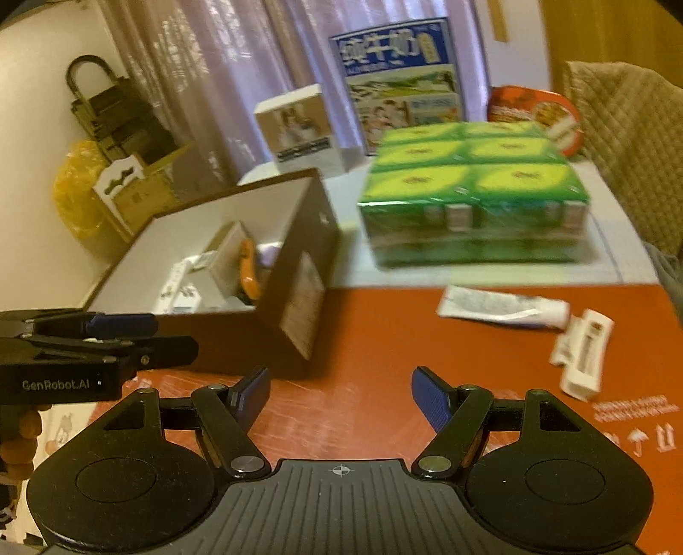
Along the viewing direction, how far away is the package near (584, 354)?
22.4 cm
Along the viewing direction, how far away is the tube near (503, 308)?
30.3 cm
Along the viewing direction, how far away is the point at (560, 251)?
30.9 cm
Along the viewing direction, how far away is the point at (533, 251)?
32.1 cm
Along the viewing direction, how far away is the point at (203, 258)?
41.2 cm
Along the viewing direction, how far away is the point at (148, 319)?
20.7 cm
